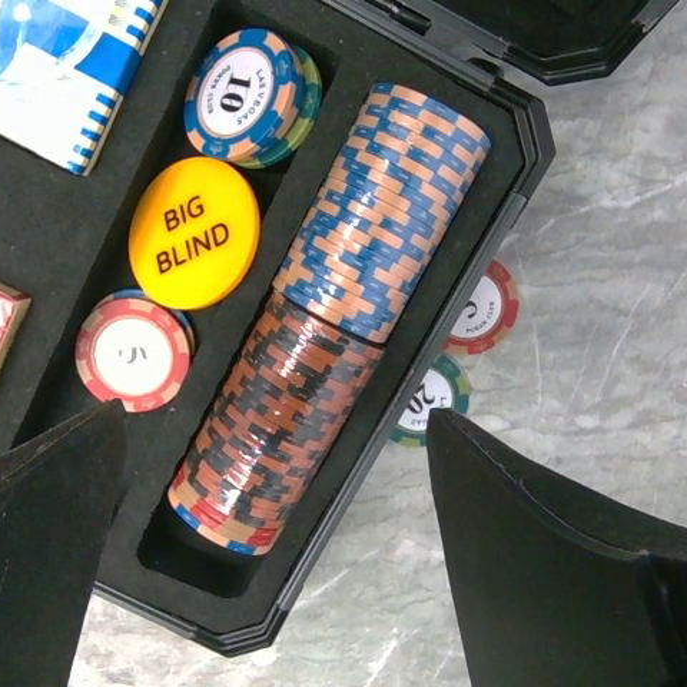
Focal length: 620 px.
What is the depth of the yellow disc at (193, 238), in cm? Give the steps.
True span ≈ 4.8 cm
Opposite edges: (170, 308), (219, 161)
Span in pixels = sqrt((219 - 170)^2 + (308 - 161)^2) = 155 px
Depth = focal length * true span / span in pixels = 620 * 4.8 / 155 = 19.2 cm
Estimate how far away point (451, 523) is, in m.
0.124
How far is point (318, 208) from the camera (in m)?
0.182
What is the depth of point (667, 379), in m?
0.249
